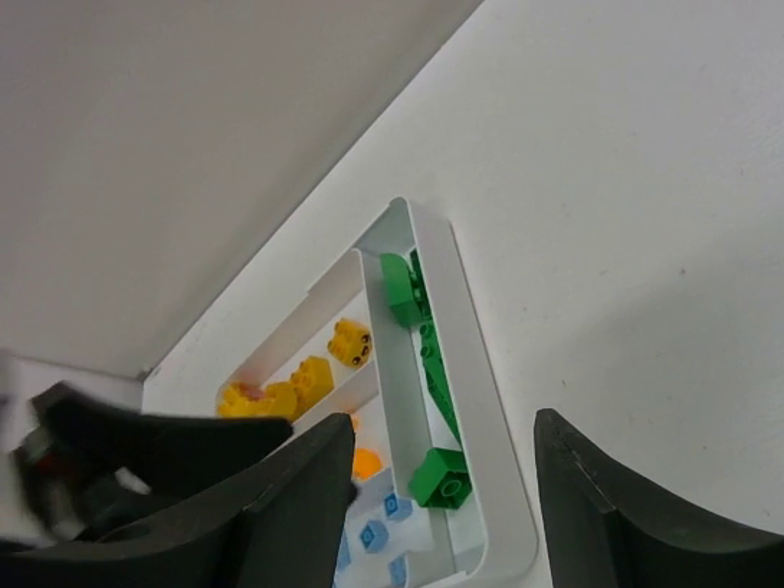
how far left or right do the fingers have to go to be in line with the white tray at (468, 549)
8 millimeters to the right or so.

